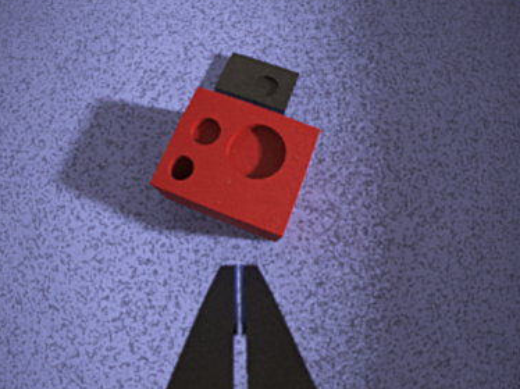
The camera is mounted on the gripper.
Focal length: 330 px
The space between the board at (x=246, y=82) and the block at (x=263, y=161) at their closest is 1.1 inches.
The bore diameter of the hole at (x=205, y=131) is 1.0 inches.
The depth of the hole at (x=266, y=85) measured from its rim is 0.2 inches.
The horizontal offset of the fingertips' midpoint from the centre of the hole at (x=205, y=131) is 4.4 inches.
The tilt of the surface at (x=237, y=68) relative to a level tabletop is 0 degrees.
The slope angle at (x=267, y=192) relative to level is 0 degrees.
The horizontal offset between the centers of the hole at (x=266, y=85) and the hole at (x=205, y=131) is 3.6 inches.
